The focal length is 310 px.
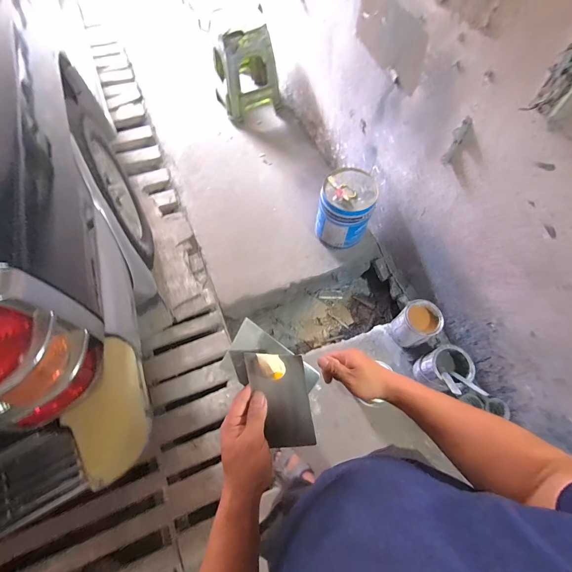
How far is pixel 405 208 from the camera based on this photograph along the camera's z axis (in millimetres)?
1458

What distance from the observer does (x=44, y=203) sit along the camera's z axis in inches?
30.38

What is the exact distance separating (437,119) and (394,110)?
24.5 centimetres

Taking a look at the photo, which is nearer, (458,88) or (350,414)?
(458,88)

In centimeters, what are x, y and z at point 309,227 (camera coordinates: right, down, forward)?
(14.0, -34.9, 183.2)

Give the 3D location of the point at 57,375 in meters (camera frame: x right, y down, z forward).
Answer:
(-0.419, 0.164, 0.563)

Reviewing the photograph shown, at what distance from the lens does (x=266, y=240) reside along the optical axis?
5.938ft

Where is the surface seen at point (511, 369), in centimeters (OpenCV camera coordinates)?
(88.2, 32.7, 120.1)

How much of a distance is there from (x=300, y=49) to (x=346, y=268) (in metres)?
1.396

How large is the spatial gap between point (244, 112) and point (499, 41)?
1.671 m

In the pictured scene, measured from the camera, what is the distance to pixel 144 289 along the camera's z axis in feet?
3.915

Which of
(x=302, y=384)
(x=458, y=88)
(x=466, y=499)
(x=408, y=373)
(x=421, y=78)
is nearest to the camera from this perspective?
(x=466, y=499)

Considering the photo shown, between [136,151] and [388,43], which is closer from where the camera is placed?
[388,43]

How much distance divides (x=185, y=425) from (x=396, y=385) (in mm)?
1126

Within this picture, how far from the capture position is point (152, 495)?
1196 mm

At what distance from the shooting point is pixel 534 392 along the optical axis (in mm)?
1137

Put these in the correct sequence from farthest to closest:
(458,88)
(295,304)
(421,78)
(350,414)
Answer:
(295,304)
(350,414)
(421,78)
(458,88)

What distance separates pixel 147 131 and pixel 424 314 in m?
2.218

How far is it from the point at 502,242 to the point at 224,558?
1.156 m

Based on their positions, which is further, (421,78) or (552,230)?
(421,78)

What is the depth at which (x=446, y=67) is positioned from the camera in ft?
3.242

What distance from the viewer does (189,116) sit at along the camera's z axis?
7.434 ft

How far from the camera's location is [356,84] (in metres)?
1.470
